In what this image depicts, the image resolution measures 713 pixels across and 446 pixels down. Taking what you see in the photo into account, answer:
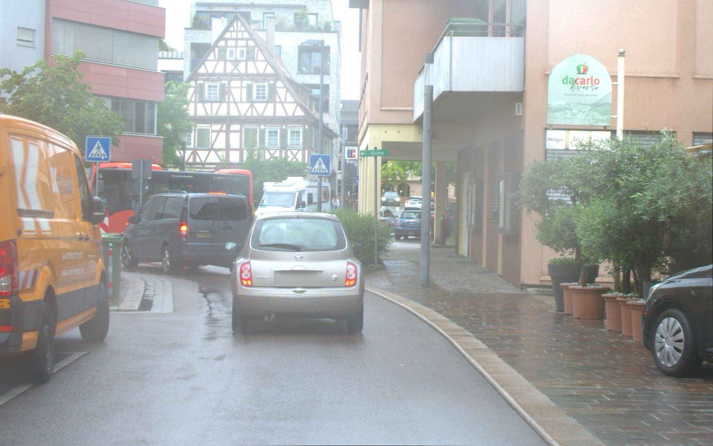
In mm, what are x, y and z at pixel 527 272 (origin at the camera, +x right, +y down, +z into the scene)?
(3319, 1035, 24296)

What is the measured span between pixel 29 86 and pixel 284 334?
29.6 metres

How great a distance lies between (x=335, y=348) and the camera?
15.0m

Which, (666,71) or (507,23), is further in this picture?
(507,23)

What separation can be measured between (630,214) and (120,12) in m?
45.1

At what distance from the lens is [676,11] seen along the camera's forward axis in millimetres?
23485

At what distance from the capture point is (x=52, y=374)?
9.77 meters

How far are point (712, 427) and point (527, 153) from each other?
54.0 ft

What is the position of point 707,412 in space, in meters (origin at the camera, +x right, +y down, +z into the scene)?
(2.60, 1.42, 9.37)

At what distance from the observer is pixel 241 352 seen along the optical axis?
15.0 m

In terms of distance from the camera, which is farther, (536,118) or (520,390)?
(536,118)

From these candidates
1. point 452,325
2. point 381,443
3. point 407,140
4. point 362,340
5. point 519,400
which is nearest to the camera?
point 381,443

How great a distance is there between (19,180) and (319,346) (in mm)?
5389

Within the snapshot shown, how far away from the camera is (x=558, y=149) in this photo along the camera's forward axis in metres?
20.0

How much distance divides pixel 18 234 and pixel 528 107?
15.5 metres

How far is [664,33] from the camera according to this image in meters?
23.5

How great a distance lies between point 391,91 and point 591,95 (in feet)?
42.7

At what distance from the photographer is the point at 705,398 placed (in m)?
10.3

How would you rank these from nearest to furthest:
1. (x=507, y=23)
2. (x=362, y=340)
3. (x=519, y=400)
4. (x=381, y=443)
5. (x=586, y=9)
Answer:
(x=381, y=443) < (x=519, y=400) < (x=362, y=340) < (x=586, y=9) < (x=507, y=23)

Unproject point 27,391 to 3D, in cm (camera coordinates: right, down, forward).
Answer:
(-260, 137, 1012)

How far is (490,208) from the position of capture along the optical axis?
99.5ft

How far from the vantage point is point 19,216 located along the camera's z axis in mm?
9925

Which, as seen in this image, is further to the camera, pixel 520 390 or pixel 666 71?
pixel 666 71
